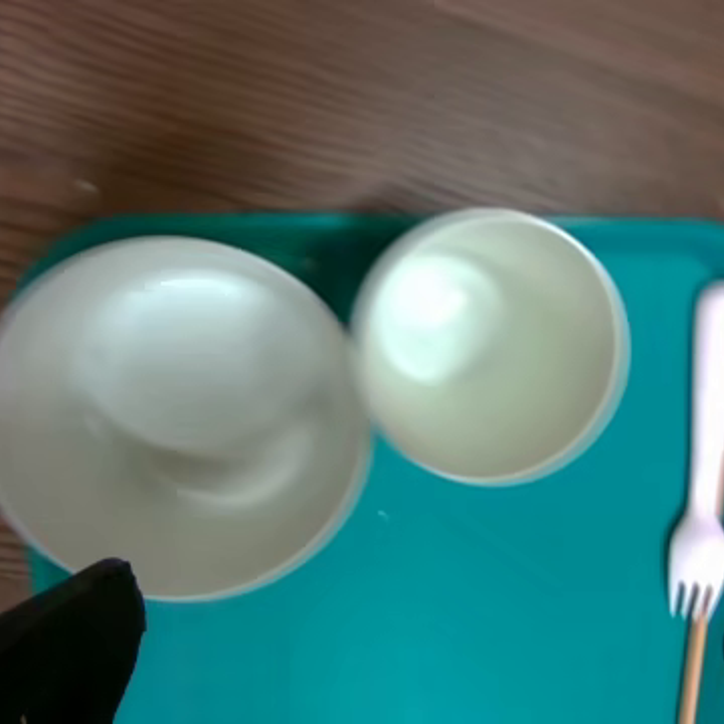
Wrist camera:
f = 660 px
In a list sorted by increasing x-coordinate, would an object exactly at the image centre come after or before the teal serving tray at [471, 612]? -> before
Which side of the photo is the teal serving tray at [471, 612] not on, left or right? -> left
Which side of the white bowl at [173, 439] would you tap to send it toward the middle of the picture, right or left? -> left
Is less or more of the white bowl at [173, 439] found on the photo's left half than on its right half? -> more
